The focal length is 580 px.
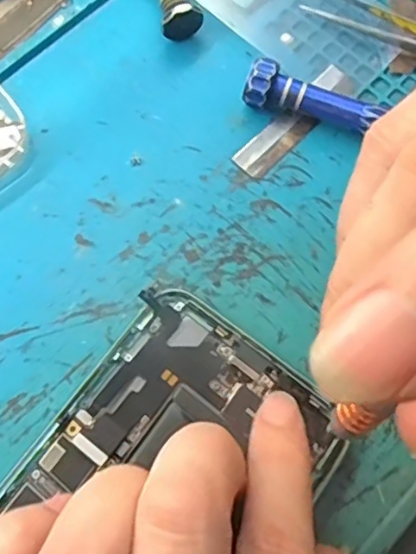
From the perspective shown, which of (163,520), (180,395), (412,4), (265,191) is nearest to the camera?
(163,520)

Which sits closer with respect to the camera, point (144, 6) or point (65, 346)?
point (65, 346)

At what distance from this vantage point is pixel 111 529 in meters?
0.120

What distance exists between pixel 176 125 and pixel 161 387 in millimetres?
98

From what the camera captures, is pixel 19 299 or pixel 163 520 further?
pixel 19 299

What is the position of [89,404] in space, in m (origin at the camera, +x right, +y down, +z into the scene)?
(-0.037, 0.039, 0.182)

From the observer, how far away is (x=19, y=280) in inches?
7.79

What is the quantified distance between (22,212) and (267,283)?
0.297 ft

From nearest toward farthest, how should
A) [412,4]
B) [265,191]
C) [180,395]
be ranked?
1. [180,395]
2. [265,191]
3. [412,4]

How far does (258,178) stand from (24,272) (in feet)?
0.297

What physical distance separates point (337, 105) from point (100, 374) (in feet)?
0.412

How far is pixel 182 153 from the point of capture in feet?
0.704

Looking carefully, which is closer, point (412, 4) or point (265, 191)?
point (265, 191)

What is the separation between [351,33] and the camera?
0.230 metres

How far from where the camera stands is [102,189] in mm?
209

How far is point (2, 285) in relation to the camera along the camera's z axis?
197 mm

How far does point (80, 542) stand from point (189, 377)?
78mm

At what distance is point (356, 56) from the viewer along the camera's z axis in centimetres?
22.8

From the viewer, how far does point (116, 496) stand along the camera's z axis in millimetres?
128

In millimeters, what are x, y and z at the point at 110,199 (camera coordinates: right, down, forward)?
(-36, -28, 208)

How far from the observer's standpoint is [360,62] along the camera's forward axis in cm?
22.7

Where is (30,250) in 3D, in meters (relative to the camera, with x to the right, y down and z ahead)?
(-0.063, -0.009, 0.201)

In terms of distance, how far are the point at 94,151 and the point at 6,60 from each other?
54 millimetres
